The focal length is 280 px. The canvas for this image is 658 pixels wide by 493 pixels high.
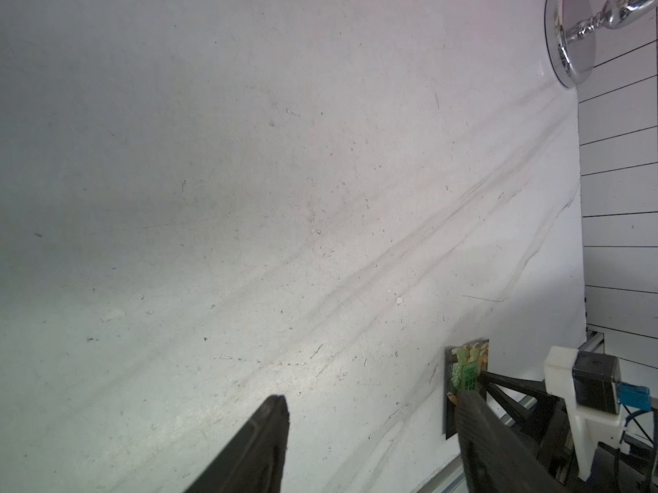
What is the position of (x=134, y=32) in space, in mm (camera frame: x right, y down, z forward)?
(-107, -111, 169)

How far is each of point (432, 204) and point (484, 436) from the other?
0.243 meters

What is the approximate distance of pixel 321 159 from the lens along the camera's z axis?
0.728ft

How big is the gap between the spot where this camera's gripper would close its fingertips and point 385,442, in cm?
20.3

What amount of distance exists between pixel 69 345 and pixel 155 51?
0.513 ft

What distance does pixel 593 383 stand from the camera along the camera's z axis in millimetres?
193

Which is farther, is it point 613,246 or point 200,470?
point 613,246

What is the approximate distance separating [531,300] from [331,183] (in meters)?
0.358

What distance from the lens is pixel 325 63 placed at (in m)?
0.223

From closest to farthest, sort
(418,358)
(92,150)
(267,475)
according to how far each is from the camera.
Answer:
(267,475) < (92,150) < (418,358)

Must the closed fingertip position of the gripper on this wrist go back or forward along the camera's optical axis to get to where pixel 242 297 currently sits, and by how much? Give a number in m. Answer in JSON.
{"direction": "forward", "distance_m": 0.102}

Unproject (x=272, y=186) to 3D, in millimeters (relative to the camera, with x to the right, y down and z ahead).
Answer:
(-39, -40, 205)

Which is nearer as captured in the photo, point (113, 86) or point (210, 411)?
point (113, 86)

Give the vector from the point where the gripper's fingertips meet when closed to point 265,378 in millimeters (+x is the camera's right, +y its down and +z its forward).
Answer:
(-56, 37, 109)

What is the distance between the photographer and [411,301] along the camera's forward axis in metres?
0.267

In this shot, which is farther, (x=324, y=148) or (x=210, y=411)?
(x=324, y=148)

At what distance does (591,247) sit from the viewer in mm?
505

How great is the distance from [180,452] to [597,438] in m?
0.323

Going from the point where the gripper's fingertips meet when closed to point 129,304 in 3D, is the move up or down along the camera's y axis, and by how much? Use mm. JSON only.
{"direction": "up", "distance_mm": 21}

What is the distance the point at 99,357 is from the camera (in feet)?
0.538

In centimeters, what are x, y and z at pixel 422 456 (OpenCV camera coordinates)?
(9.7, 20.4, 27.5)

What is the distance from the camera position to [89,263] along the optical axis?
162 mm

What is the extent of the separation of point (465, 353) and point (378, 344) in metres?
0.124

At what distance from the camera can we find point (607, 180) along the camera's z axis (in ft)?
1.556

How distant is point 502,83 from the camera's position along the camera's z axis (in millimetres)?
339

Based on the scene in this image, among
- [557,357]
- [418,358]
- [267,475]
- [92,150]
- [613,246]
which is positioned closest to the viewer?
[267,475]

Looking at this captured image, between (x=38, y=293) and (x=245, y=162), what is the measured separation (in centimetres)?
12.1
